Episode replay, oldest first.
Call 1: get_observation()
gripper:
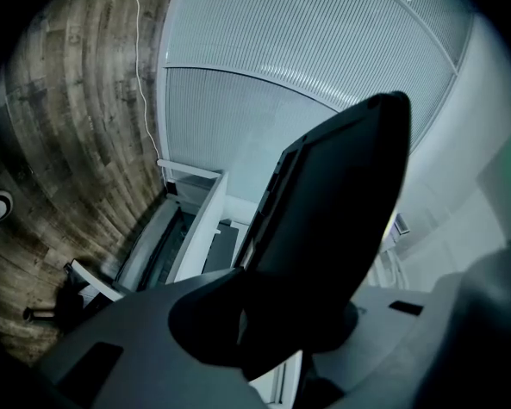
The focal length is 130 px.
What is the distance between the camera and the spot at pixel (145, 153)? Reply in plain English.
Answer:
From where the picture was taken, the spot at pixel (145, 153) is about 0.93 metres away.
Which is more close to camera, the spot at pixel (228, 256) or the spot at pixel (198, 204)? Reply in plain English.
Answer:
Comparing the spot at pixel (228, 256) and the spot at pixel (198, 204), the smaller distance from the camera belongs to the spot at pixel (228, 256).
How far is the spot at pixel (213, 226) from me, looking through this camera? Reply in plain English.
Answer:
The z-distance from the camera to the spot at pixel (213, 226) is 1.25 metres.
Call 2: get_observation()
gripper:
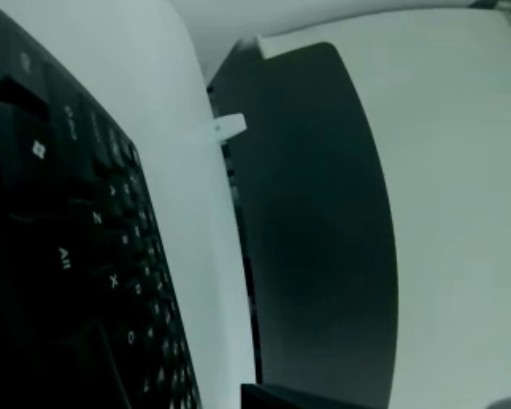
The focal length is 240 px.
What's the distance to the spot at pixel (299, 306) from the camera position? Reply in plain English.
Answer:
In camera coordinates, the spot at pixel (299, 306) has a depth of 0.40 metres.
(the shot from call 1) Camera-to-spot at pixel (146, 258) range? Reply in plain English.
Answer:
The spot at pixel (146, 258) sits 1.21 metres from the camera.
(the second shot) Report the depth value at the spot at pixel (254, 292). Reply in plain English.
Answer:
Measured from the camera, the spot at pixel (254, 292) is 0.42 metres away.
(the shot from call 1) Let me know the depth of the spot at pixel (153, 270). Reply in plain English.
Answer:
In camera coordinates, the spot at pixel (153, 270) has a depth of 1.33 metres.
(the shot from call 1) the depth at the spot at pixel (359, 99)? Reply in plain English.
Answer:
From where the picture was taken, the spot at pixel (359, 99) is about 0.65 metres away.
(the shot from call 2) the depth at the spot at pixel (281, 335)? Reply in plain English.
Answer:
The estimated depth of the spot at pixel (281, 335) from the camera is 0.40 metres.
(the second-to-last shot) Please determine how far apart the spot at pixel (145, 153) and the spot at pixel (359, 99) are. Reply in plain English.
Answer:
Between the spot at pixel (145, 153) and the spot at pixel (359, 99), the distance is 1.83 metres.
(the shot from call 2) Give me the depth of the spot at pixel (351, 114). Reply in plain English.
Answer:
The distance between the camera and the spot at pixel (351, 114) comes out to 0.42 metres.
